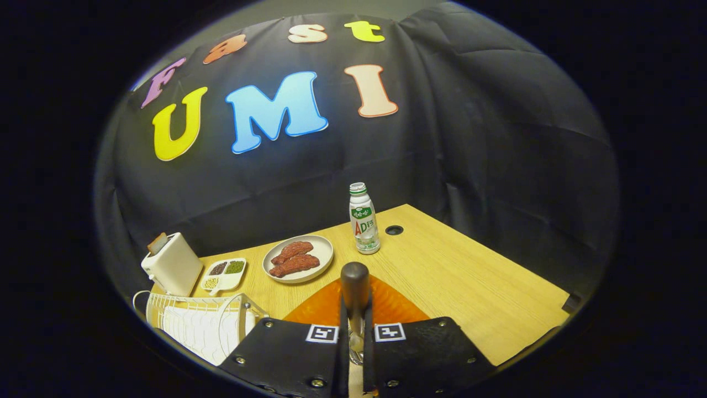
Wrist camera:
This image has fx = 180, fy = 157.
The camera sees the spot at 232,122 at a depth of 46.3 centimetres.
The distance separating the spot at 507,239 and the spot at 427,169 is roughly 50.5 centimetres.
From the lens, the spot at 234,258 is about 50.5 centimetres away.
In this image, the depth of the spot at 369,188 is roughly 70.8 centimetres.
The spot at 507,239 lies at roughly 53.5 centimetres from the camera.
